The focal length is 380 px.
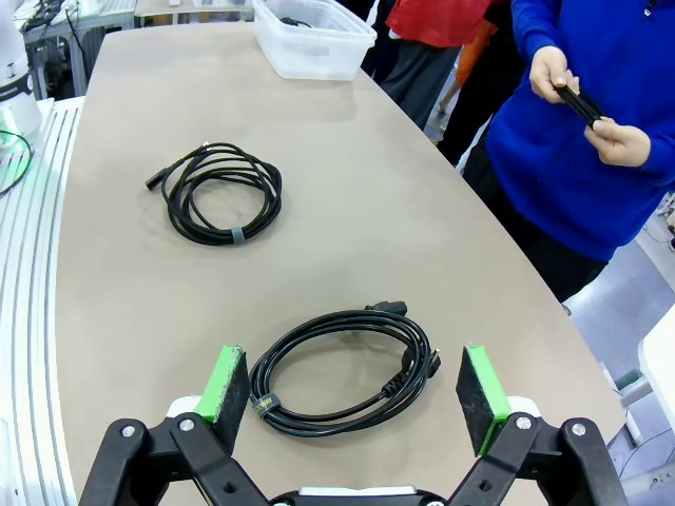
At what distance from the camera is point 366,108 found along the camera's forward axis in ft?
2.250

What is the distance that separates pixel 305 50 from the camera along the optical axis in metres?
0.640

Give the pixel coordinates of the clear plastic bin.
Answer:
(313,54)

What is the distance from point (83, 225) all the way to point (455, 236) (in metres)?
0.474

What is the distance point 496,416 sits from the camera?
0.102 metres

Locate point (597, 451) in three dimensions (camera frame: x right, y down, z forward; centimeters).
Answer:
(7.1, 5.1, 8.0)

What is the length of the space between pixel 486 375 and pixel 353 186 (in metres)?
0.429

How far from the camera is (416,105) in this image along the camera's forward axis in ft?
5.959

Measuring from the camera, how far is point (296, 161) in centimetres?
53.0

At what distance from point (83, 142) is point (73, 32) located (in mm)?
1371

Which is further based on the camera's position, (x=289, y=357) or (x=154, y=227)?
(x=154, y=227)

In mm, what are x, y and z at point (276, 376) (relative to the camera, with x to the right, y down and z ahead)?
(-56, 100, 331)

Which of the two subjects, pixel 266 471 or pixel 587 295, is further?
pixel 587 295

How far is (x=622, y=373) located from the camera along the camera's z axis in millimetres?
1606

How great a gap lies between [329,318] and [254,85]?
51.3 cm

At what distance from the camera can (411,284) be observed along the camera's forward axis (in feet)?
1.425

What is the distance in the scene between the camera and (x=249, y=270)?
15.57 inches

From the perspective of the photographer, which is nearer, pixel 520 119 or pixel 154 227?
pixel 154 227
